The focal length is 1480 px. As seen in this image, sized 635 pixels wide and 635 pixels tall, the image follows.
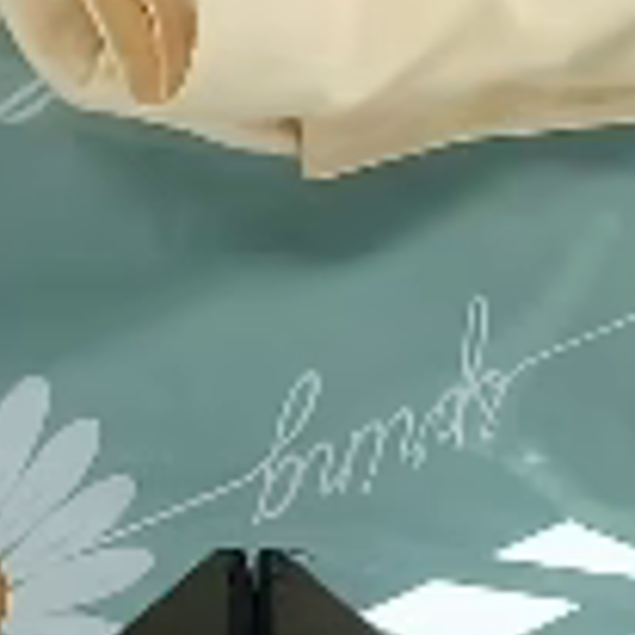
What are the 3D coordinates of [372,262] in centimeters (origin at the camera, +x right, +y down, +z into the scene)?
(1.5, -1.5, 41.6)

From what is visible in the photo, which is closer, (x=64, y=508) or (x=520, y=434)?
(x=64, y=508)

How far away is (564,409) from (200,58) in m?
0.18

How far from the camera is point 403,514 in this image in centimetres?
43.2

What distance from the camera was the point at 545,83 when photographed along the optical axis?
0.43 m

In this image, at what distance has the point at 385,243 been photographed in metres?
0.42

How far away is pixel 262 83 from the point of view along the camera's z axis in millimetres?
368

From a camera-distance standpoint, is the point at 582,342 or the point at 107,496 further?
the point at 582,342

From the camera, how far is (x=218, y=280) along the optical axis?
38.8 centimetres

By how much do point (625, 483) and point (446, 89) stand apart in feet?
0.51

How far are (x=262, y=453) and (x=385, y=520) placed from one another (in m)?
0.05

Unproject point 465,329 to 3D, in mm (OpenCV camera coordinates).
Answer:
(44, 4, 438)

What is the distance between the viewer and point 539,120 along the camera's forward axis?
435 mm

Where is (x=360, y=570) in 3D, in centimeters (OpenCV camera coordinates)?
(1.2, 7.3, 42.5)

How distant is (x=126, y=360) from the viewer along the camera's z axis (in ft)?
1.23

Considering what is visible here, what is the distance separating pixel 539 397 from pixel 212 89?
0.514ft

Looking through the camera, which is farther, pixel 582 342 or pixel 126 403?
pixel 582 342

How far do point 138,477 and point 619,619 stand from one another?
192mm

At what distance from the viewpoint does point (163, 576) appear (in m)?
0.39

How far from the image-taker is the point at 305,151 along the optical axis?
1.270ft

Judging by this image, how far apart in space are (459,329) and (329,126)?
0.08m
